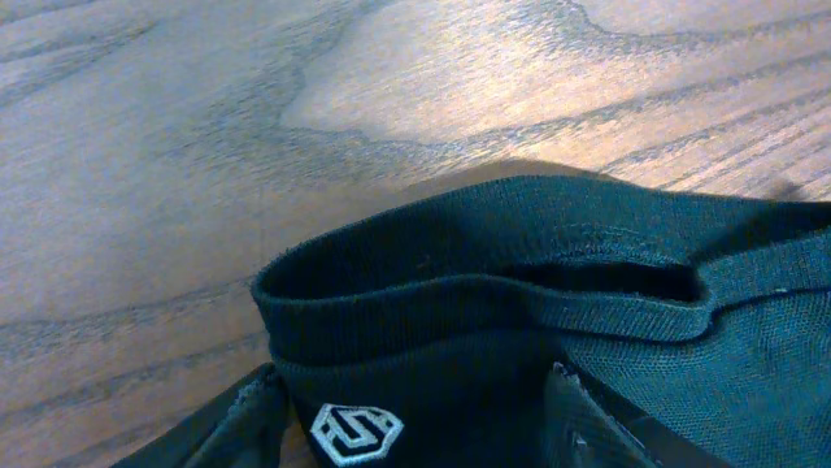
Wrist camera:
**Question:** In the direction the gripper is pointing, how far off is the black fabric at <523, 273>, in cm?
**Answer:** 1.9 cm.

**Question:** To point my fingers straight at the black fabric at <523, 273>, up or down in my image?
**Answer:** Up.

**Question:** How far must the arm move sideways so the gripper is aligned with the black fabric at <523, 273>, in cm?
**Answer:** Right 2.7 cm.

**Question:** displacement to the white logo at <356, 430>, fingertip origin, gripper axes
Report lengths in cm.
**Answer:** Left 1.2 cm, down 0.5 cm and back 0.8 cm.

